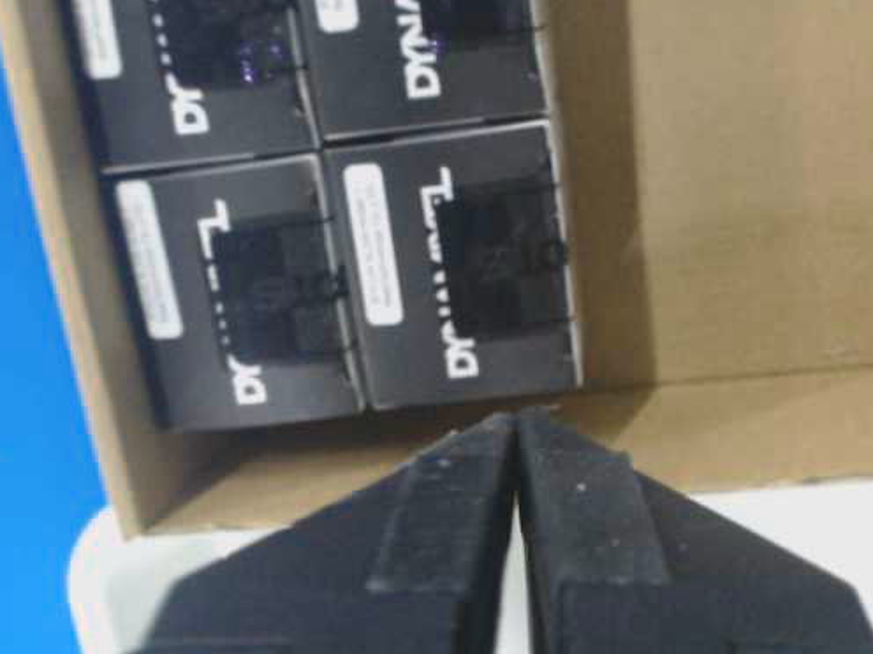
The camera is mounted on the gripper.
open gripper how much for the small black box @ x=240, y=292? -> That'd be about 1.9 in.
